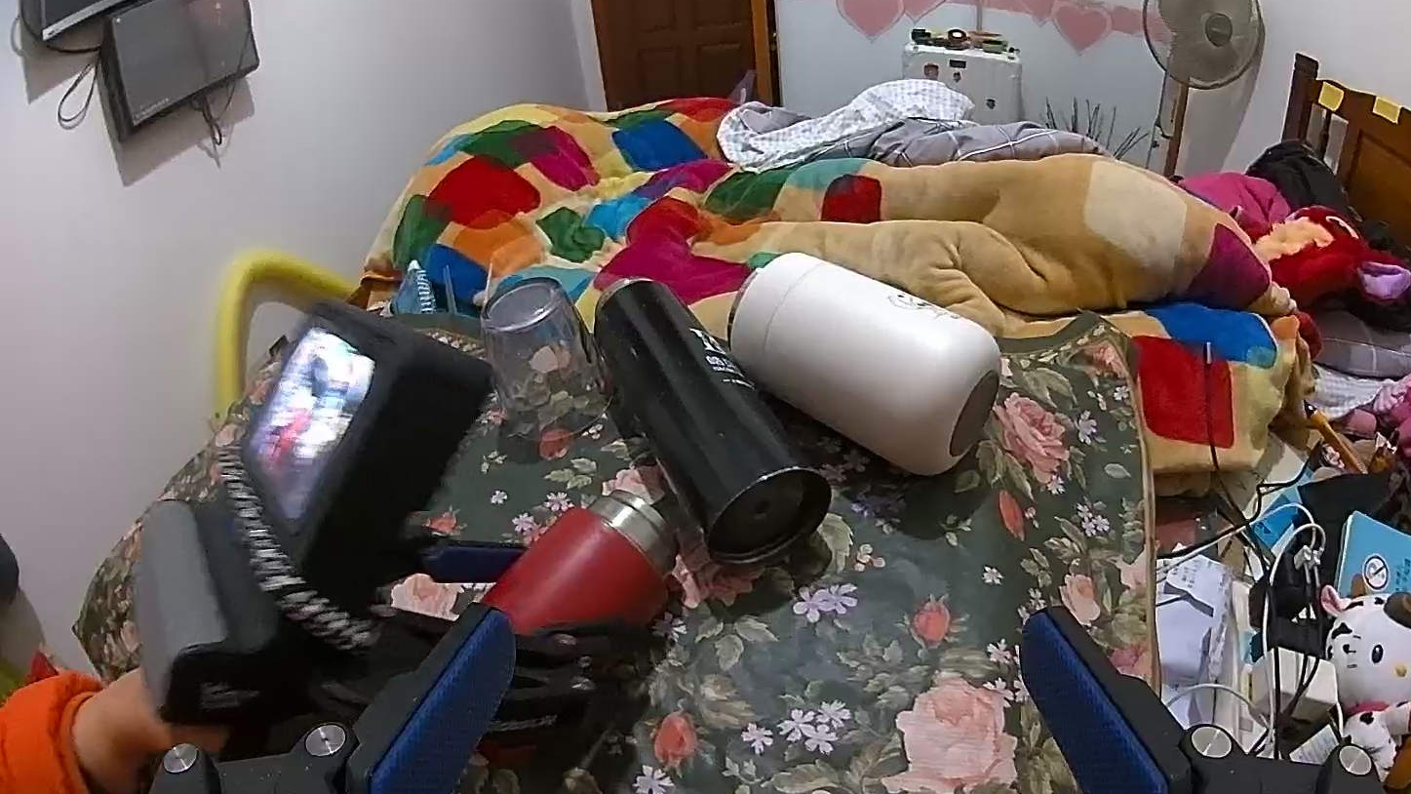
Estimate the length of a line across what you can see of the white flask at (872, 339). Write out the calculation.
True size ≈ 8.0 cm
Edges: (825, 425), (901, 290)
Apparent size = √((901 − 825)² + (425 − 290)²) = 155 px
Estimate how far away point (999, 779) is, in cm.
20.7
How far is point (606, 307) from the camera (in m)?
0.37
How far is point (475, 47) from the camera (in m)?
1.71
